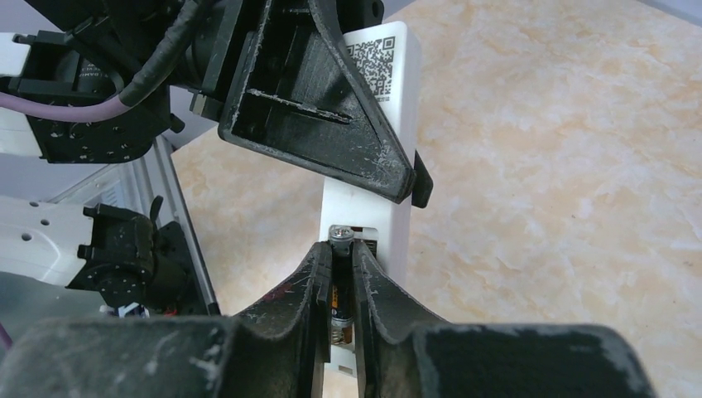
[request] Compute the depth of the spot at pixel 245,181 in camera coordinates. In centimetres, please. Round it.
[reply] 53 centimetres.
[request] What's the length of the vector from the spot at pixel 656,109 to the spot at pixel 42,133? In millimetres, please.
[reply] 584 millimetres.
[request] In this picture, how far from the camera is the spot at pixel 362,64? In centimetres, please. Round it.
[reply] 15 centimetres.
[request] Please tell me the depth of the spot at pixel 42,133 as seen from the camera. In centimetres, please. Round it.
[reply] 22 centimetres.
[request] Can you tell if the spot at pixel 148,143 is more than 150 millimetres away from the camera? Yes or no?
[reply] Yes.
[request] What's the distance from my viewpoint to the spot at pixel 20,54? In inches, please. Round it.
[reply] 8 inches.
